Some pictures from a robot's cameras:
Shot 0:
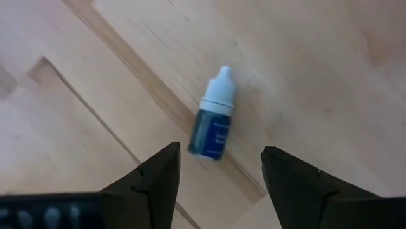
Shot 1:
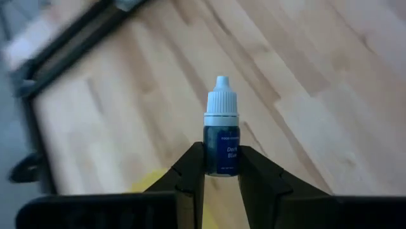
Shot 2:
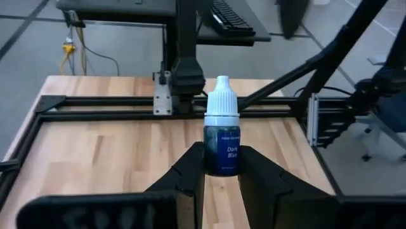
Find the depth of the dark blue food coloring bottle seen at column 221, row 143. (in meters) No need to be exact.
0.09 meters

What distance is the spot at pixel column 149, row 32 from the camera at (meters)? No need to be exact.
2.42 meters

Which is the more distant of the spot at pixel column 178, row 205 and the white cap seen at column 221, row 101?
the white cap seen at column 221, row 101

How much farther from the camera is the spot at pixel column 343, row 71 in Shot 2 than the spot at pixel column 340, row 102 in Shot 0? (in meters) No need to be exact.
2.25 meters

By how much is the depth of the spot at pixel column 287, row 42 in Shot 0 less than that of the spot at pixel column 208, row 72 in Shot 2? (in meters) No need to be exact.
1.91 meters

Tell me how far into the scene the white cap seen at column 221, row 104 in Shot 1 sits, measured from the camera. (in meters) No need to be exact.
0.10 meters

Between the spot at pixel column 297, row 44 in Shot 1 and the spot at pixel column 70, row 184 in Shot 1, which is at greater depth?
the spot at pixel column 70, row 184 in Shot 1

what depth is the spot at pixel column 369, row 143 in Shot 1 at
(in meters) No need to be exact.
0.24 meters

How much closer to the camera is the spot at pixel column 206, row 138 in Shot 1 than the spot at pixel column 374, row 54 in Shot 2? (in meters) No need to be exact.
2.60 meters

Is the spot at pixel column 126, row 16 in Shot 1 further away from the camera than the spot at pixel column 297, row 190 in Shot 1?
yes

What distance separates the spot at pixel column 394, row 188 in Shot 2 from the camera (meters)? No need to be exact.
1.53 meters

